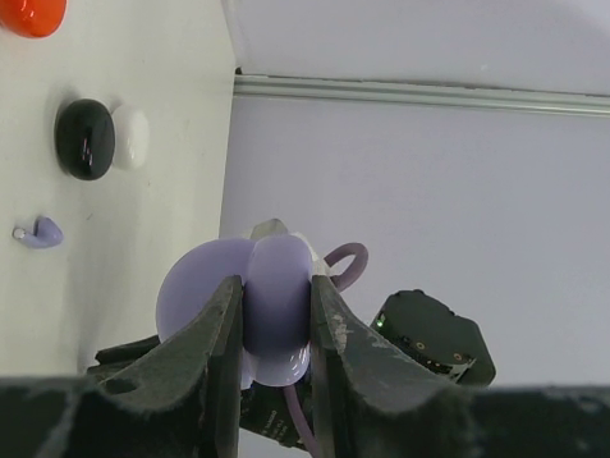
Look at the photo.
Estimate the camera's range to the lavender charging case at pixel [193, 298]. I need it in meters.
0.156 meters
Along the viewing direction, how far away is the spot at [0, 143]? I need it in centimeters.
22.7 centimeters
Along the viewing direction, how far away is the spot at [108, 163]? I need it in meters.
0.307 meters
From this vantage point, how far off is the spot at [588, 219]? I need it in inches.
36.0 inches
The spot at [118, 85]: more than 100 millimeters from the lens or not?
yes
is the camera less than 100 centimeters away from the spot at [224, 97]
yes
